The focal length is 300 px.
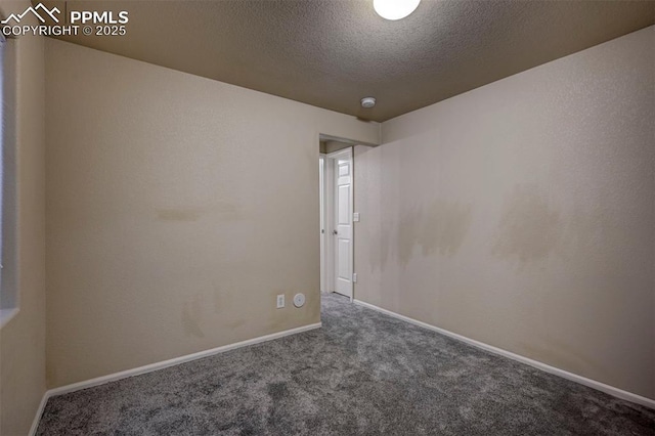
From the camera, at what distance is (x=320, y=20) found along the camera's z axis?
1815 mm

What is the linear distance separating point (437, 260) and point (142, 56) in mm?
3080

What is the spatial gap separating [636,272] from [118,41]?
3.68m

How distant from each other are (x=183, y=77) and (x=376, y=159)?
7.45 ft

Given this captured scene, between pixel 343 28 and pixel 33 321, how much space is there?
2495mm

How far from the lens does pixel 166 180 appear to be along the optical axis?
93.1 inches

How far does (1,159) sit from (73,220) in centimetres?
70

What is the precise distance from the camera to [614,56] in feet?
6.53

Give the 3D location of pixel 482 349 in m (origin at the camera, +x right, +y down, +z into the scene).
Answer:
(1.37, 1.16, 2.66)

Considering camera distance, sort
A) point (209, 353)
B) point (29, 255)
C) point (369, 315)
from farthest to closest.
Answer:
point (369, 315), point (209, 353), point (29, 255)

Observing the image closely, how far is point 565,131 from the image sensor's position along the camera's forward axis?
86.5 inches

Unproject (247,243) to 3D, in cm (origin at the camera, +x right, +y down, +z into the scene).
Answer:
(-74, 23, 275)

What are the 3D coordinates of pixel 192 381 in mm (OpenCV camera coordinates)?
(-956, 1160, 2137)

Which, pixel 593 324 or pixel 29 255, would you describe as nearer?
pixel 29 255

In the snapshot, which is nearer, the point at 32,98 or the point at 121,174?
the point at 32,98

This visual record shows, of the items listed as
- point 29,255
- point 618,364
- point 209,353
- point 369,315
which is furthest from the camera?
point 369,315

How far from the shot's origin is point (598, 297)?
2055 mm

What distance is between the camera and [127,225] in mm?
2211

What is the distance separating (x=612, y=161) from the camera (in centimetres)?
199

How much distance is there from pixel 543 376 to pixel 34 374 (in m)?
3.29

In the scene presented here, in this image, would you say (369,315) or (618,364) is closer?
(618,364)

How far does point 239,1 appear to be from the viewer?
1665 millimetres

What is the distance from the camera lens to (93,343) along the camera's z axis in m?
2.08
